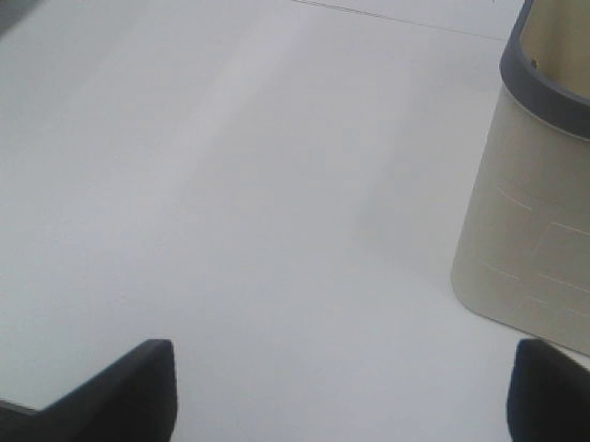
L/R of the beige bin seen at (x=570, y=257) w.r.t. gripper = Right
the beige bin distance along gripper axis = 19.8 cm
